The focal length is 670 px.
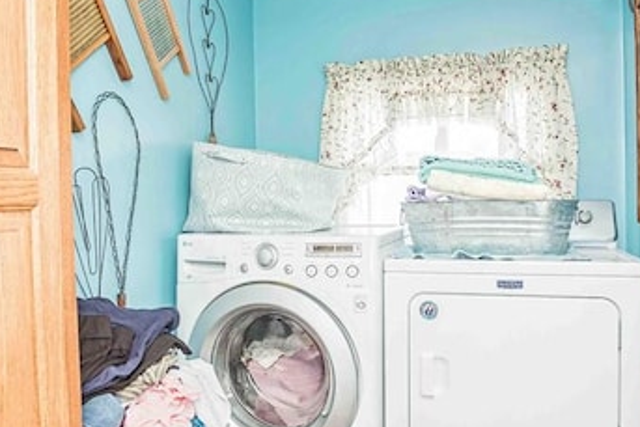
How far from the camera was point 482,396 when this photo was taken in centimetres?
216

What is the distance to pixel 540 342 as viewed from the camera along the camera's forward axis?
211 centimetres

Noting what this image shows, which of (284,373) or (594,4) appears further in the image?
(594,4)

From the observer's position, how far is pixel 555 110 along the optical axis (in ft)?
10.1

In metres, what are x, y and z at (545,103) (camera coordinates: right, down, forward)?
(1.02, -0.50, 3.07)

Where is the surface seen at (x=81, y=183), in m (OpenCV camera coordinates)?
(-0.74, -0.09, 2.07)

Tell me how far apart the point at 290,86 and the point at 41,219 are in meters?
2.46

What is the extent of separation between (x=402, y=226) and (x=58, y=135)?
1917 mm

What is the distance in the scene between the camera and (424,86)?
320 centimetres

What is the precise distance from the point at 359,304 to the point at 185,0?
146cm

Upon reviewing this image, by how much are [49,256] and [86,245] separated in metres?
1.05

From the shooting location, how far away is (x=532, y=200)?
234 centimetres

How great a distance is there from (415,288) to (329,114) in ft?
4.41

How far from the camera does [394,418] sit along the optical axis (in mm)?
2242

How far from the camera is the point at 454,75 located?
317 cm

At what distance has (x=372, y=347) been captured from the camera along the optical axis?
2200 mm

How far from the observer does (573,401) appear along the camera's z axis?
6.86 ft

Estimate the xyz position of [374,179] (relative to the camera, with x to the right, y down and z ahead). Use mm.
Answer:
(263, -164, 3307)

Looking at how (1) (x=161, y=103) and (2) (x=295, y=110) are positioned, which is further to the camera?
(2) (x=295, y=110)

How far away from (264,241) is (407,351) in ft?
1.97
